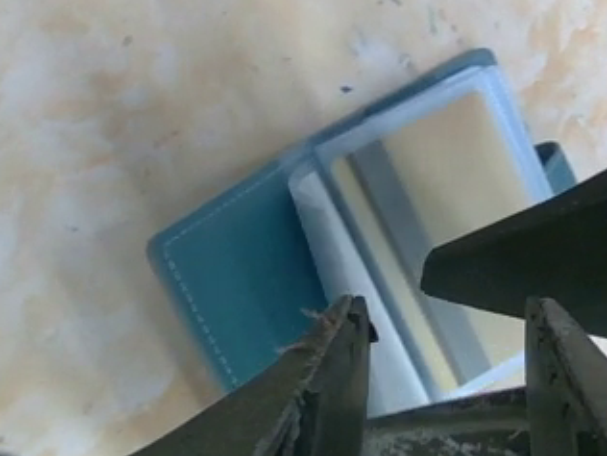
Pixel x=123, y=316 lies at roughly 237 millimeters from the camera.
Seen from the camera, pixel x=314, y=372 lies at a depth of 107 millimeters.
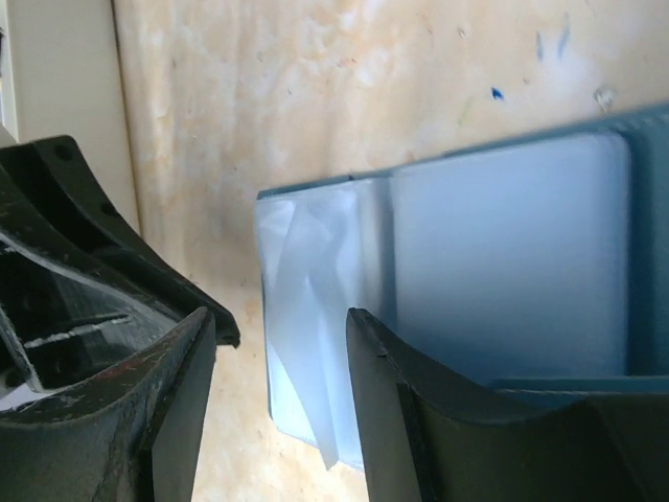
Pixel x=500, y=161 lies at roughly 108 millimeters from the camera.
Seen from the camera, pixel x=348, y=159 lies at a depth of 166 millimeters.
